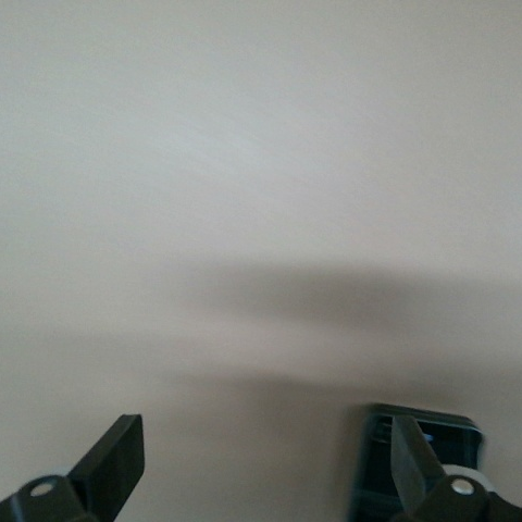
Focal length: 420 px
- whats the distance to the black phone from the gripper fingers
Report lengths in centimetres. Reply in plain English. If it isn't there, say "null".
- From the fingertips, the distance to the black phone comes to 10 centimeters.
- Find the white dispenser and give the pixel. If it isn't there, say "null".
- null
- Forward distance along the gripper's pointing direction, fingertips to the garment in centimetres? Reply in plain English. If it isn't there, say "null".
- null
